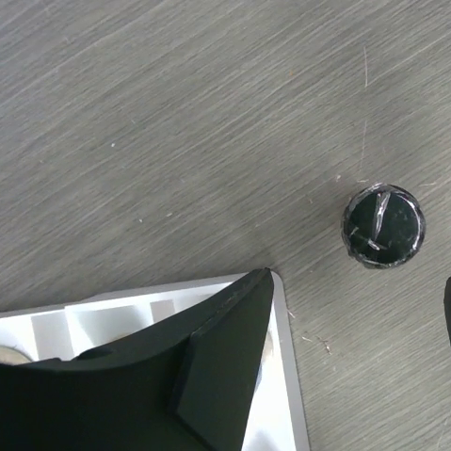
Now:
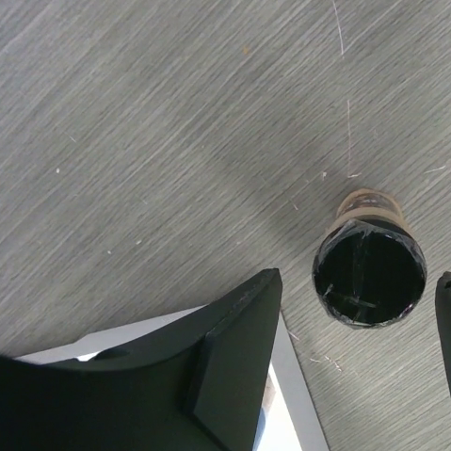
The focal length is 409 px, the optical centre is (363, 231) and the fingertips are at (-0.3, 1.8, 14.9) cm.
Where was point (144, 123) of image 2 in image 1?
[197, 117]
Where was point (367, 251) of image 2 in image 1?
[386, 207]
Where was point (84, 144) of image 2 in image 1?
[141, 126]
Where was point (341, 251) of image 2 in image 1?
[367, 203]
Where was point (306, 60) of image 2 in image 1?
[337, 87]
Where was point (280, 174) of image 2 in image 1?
[302, 172]
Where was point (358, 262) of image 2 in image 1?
[378, 212]
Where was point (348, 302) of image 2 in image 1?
[367, 244]
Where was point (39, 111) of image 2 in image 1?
[109, 95]
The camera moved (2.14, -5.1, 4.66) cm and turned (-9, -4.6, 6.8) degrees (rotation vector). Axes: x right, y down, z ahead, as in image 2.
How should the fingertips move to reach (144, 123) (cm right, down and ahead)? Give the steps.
Match in image 1: (197, 117)
Lens distortion: small
Corrected for the turn = (197, 117) rotated by (9, 4.6, -6.8) degrees = (210, 69)
Disparity in x = 210 - 144 = 66 px
Pixels from centre = 210 - 363 = -153 px
Depth = (focal length * move right - pixels from centre * move ahead) / disparity = (409 * 2.14 - (-153) * 4.66) / 66 = (875.26 - (-712.98)) / 66 = 1588.24 / 66 = 24.1 cm
Right of the camera = (x - centre x) * depth / focal length = (144 - 363) * 24.1 / 409 = -12.9 cm
Down from the camera = (y - centre y) * depth / focal length = (123 - 231) * 24.1 / 409 = -6.4 cm
Offset = (right, down, depth) - fingertips = (-12.9, -6.4, 24.1) - (-0.3, 1.8, 14.9) = (-12.6, -8.2, 9.2) cm
If I closed now, would that point be between the fingertips? no
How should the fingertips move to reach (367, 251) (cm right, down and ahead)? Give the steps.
Match in image 1: (386, 207)
Lens distortion: small
Corrected for the turn = (386, 207) rotated by (9, 4.6, -6.8) degrees = (413, 136)
Disparity in y = 136 - 251 = -115 px
Pixels from centre = 136 - 231 = -95 px
Depth = (focal length * move down - pixels from centre * move ahead) / disparity = (409 * (-5.1) - (-95) * 4.66) / (-115) = (-2085.9 - (-442.7)) / (-115) = -1643.2 / (-115) = 14.3 cm
Right of the camera = (x - centre x) * depth / focal length = (367 - 363) * 14.3 / 409 = 0.1 cm
Down from the camera = (y - centre y) * depth / focal length = (251 - 231) * 14.3 / 409 = 0.7 cm
Offset = (right, down, depth) - fingertips = (0.1, 0.7, 14.3) - (-0.3, 1.8, 14.9) = (0.4, -1.1, -0.6) cm
If I closed now, would that point be between the fingertips? maybe
